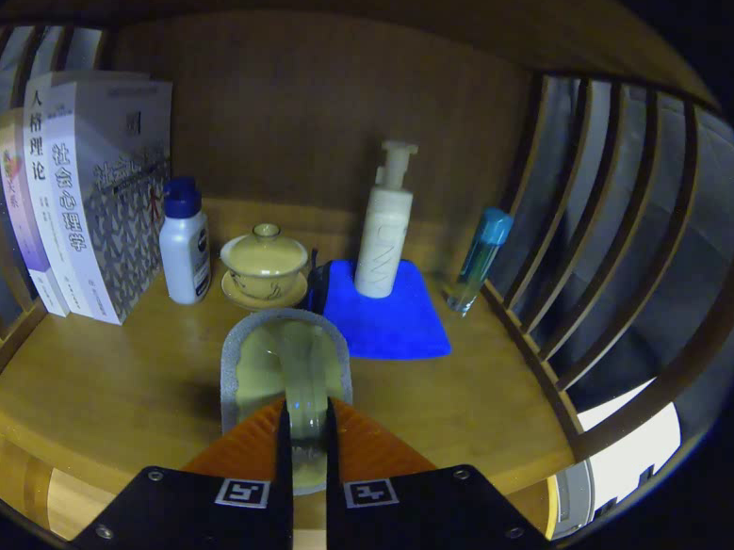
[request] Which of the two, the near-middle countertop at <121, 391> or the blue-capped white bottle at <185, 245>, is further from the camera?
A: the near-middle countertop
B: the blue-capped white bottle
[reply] B
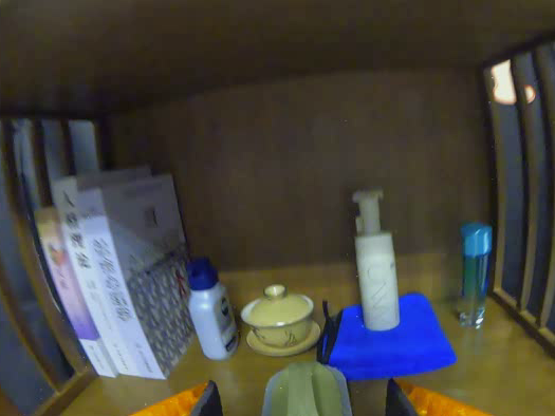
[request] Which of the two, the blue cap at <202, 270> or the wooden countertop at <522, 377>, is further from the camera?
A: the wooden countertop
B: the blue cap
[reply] B
